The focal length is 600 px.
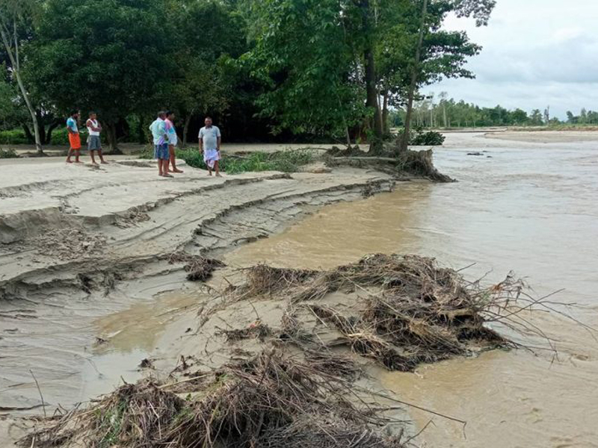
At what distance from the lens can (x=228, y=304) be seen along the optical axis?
6294mm

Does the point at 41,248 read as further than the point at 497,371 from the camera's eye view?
Yes

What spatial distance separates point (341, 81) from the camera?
2270 cm

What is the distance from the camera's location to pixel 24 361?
498 cm

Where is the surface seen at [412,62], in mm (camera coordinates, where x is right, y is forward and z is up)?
(4425, 23535, 6307)

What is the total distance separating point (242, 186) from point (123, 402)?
433 inches

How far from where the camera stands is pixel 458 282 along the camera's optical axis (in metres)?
6.37

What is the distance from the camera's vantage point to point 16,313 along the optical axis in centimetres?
589

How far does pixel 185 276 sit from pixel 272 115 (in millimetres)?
17975

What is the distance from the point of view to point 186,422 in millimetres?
3194

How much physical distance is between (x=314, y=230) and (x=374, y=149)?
1240 centimetres

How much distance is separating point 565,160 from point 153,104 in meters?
21.8

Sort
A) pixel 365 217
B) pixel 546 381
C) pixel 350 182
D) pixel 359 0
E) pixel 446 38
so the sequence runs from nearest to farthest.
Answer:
1. pixel 546 381
2. pixel 365 217
3. pixel 350 182
4. pixel 359 0
5. pixel 446 38

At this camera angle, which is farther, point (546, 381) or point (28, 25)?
point (28, 25)

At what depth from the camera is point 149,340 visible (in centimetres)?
572

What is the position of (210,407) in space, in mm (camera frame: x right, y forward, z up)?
(-489, 3271, -1011)

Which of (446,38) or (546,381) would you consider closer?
(546,381)

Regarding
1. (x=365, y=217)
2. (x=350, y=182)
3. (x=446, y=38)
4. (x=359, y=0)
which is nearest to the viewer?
(x=365, y=217)

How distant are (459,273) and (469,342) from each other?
9.66ft

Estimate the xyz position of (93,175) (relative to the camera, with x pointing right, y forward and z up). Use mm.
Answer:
(-4264, 12167, 1014)

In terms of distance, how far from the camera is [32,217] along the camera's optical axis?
746 cm

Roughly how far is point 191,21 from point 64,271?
23.8m

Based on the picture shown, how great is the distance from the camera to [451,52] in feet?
112
